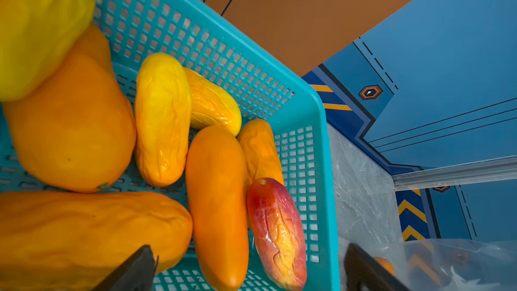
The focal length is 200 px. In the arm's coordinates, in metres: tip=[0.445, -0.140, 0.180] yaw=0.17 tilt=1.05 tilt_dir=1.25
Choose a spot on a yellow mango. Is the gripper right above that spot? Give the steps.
Yellow mango: pixel (163, 98)
Where the gripper would land: (179, 246)
Error right in the picture: about -0.036 m
Error up in the picture: about 0.109 m
Picture right, in the arm's axes = (cos(yaw), sin(yaw)) = (cos(0.17), sin(0.17)) = (0.986, 0.169)
Picture up, in the arm's axes = (-sin(yaw), cos(yaw)) = (-0.169, 0.986)
Move = error right * picture right + error up * picture up = -0.036 * (0.986, 0.169) + 0.109 * (-0.169, 0.986) = (-0.054, 0.101) m
New position = tip + move = (0.445, -0.140) + (-0.054, 0.101) = (0.391, -0.039) m
Length of the move = sqrt((-0.054)^2 + 0.101^2) = 0.115 m
Lined up (within 0.02 m)? 0.115 >= 0.02, so no
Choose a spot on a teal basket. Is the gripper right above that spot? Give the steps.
Teal basket: pixel (149, 17)
Where the gripper would land: (179, 246)
Error right in the picture: about -0.060 m
Error up in the picture: about 0.197 m
Picture right, in the arm's axes = (cos(yaw), sin(yaw)) = (cos(0.17), sin(0.17)) = (0.986, 0.169)
Picture up, in the arm's axes = (-sin(yaw), cos(yaw)) = (-0.169, 0.986)
Move = error right * picture right + error up * picture up = -0.060 * (0.986, 0.169) + 0.197 * (-0.169, 0.986) = (-0.092, 0.184) m
New position = tip + move = (0.445, -0.140) + (-0.092, 0.184) = (0.353, 0.044) m
Length of the move = sqrt((-0.092)^2 + 0.184^2) = 0.206 m
Lined up (within 0.02 m)? 0.206 >= 0.02, so no
